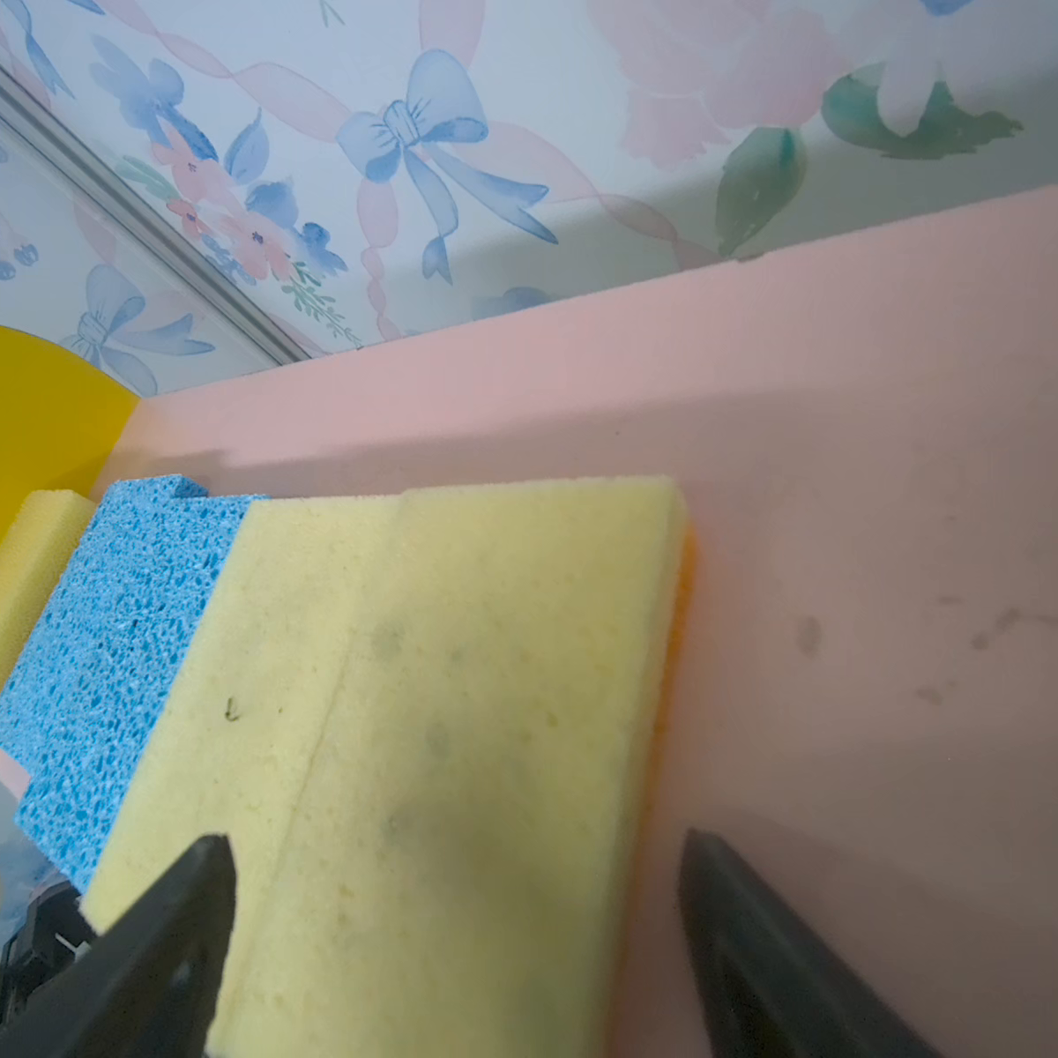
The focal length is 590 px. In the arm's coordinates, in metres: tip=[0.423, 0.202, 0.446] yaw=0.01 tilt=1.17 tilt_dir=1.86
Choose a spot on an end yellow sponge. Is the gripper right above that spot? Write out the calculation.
End yellow sponge: at (480, 686)
Where the gripper would land: (482, 875)
Offset right in the image ≈ 0.002 m
Offset up in the image ≈ 0.030 m
Image right, in the arm's axes = (cos(yaw), sin(yaw)) = (cos(0.01), sin(0.01)) = (1.000, 0.010)
Image up, in the arm's axes = (-sin(yaw), cos(yaw)) = (-0.010, 1.000)
Move = offset right · image right + offset up · image up = 0.002 · (1.000, 0.010) + 0.030 · (-0.010, 1.000) = (0.002, 0.030) m
Goal = tip + move = (0.423, 0.202) + (0.002, 0.030) = (0.425, 0.232) m
Length of the move = √(0.002² + 0.030²) = 0.030 m
Lined up (within 0.02 m)? 0.030 ≥ 0.02, so no
